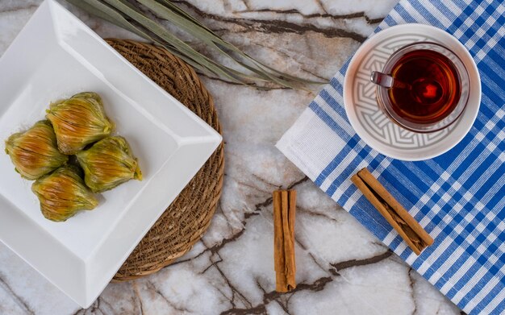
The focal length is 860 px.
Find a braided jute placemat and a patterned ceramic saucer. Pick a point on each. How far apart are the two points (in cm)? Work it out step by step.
Braided jute placemat: at (200, 186), depth ≈ 88.7 cm
Patterned ceramic saucer: at (377, 119), depth ≈ 83.9 cm
Offset across the image ≈ 18.9 cm
Depth offset = 88.7 − 83.9 = 4.8 cm
Distance = √(offset across the image² + depth offset²) = √(18.9² + 4.8²) = 19.5 cm
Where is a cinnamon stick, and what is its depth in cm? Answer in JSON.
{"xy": [284, 239], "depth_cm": 88.4}
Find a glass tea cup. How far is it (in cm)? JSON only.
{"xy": [423, 87], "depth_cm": 82.0}
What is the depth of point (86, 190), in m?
0.855
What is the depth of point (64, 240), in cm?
87.5
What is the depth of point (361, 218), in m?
0.874
